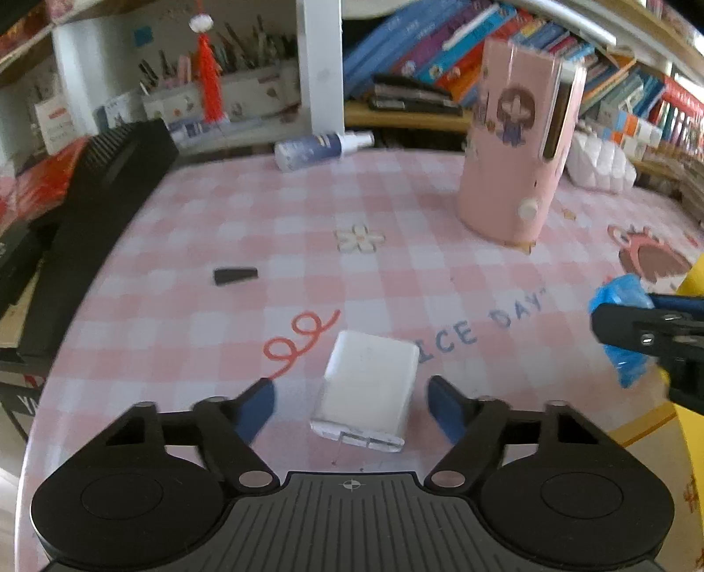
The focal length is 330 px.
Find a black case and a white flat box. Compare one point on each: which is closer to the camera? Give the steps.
Black case: pixel (101, 211), depth ~ 24.8 cm
White flat box: pixel (367, 389), depth ~ 14.8 cm
Compare the depths: 14.8 < 24.8
Closer to the camera: white flat box
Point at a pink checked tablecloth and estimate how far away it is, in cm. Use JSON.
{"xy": [263, 219], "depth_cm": 27.9}
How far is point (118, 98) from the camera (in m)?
0.389
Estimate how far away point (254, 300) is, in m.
0.216
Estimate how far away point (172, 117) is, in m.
0.438
